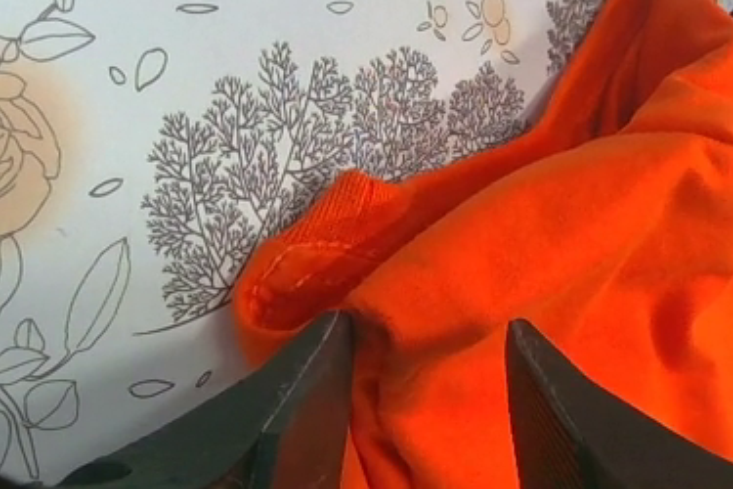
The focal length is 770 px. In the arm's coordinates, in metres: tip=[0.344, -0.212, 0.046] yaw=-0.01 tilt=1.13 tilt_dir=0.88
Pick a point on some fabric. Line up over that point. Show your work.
Fabric: at (595, 229)
Spot straight below the gripper: (414, 329)
Error right in the picture ≈ 0.043 m
Error up in the picture ≈ 0.017 m
Picture right, in the arm's axes = (cos(yaw), sin(yaw)) = (cos(-0.01), sin(-0.01)) = (1.000, -0.010)
Picture up, in the arm's axes = (-sin(yaw), cos(yaw)) = (0.010, 1.000)
Move = error right × picture right + error up × picture up = 0.043 × (1.000, -0.010) + 0.017 × (0.010, 1.000) = (0.043, 0.017) m
Target = tip + move = (0.344, -0.212) + (0.043, 0.017) = (0.387, -0.195) m
Length of the move = √(0.043² + 0.017²) = 0.046 m
Lined up before the move (within 0.02 m)? 0.046 ≥ 0.02, so no
